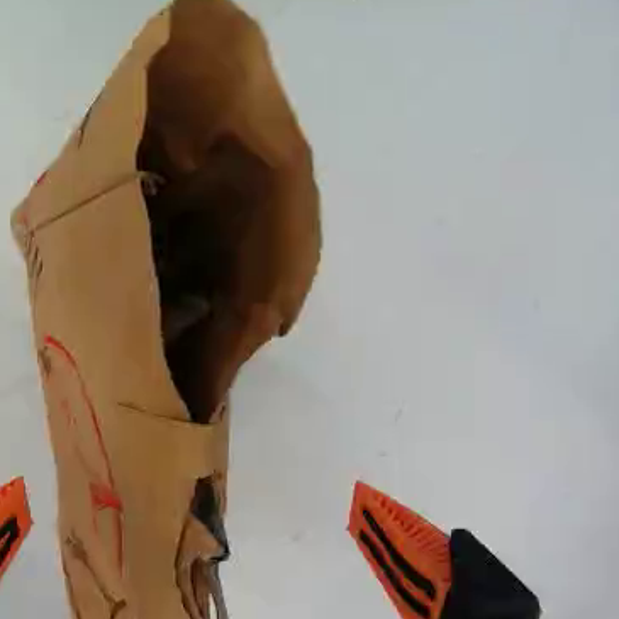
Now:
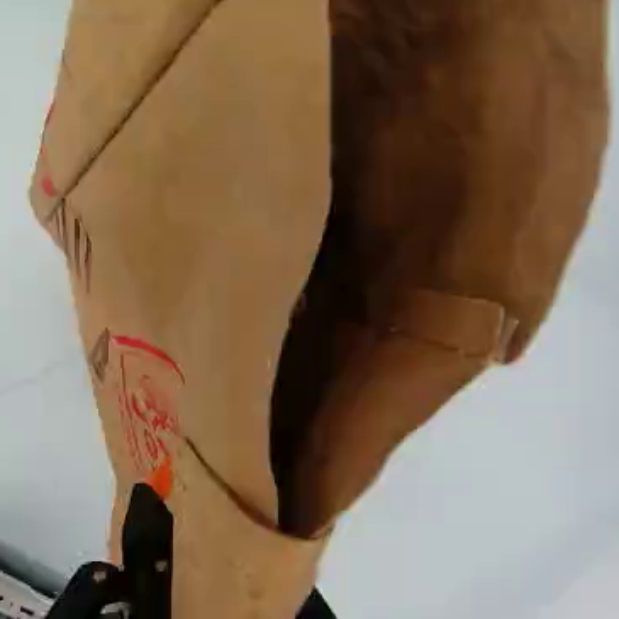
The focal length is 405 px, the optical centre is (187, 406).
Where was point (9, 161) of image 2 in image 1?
out of view
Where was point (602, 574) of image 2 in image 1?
out of view
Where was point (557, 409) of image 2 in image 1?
[532, 510]
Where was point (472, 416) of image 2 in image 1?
[448, 507]
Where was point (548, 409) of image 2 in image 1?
[524, 509]
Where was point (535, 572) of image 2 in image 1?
out of view
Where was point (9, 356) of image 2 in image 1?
out of view
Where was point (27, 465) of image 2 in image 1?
out of view
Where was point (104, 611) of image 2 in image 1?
on the gripper
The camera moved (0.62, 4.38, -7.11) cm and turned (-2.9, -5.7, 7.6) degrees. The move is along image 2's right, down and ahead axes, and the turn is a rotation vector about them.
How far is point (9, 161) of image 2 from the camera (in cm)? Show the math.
Same point in image 1: out of view, so can't triangulate
Estimated depth ≈ 45.7 cm
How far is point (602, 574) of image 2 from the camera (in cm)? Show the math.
Same point in image 1: out of view, so can't triangulate
Estimated depth ≈ 67.4 cm
